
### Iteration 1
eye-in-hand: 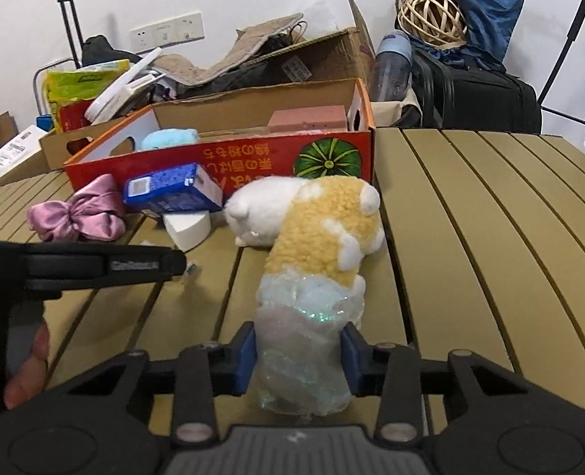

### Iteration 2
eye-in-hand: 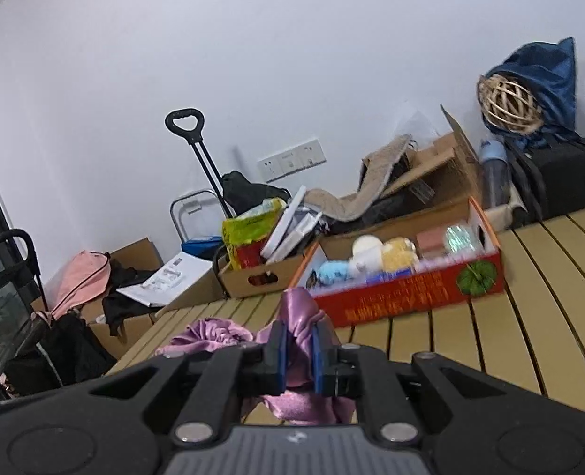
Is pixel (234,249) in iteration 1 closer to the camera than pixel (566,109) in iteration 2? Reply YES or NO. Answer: YES
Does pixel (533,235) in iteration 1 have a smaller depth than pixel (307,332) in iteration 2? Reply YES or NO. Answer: NO
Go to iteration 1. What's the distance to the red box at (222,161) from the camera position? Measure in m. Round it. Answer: 0.30
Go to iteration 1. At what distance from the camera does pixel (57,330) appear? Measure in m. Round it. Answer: 0.22
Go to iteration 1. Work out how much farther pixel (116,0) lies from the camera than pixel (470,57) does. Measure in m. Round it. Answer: 0.17
